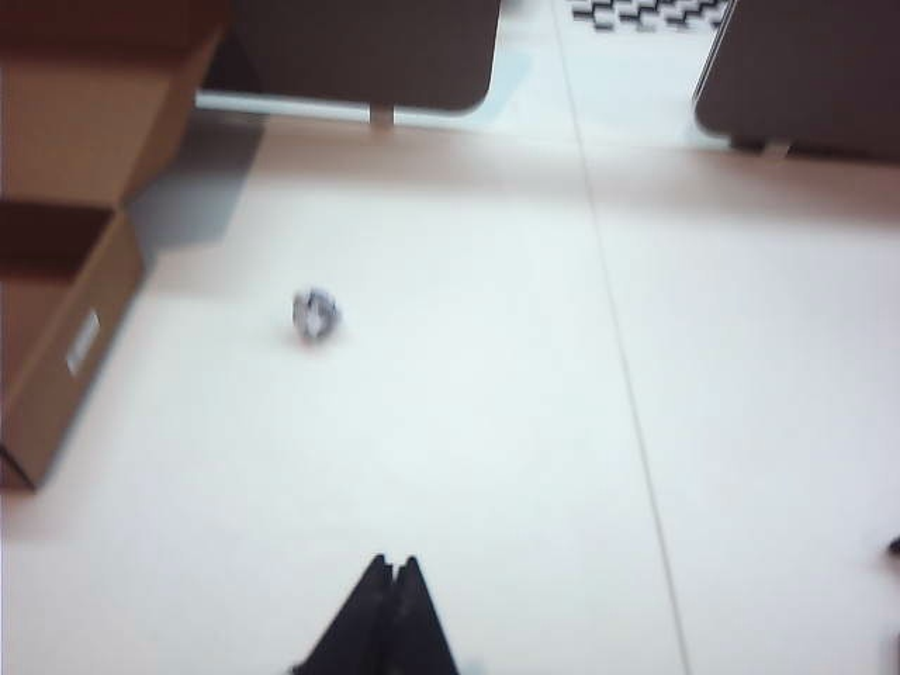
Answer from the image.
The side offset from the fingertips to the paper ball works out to 9.6 cm left.
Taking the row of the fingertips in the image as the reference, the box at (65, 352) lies above it.
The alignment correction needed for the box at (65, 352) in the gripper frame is 22.3 cm left and 12.0 cm down.
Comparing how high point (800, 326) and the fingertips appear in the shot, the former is higher.
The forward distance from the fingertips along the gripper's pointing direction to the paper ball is 31.5 cm.
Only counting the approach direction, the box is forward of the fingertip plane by 24.4 cm.
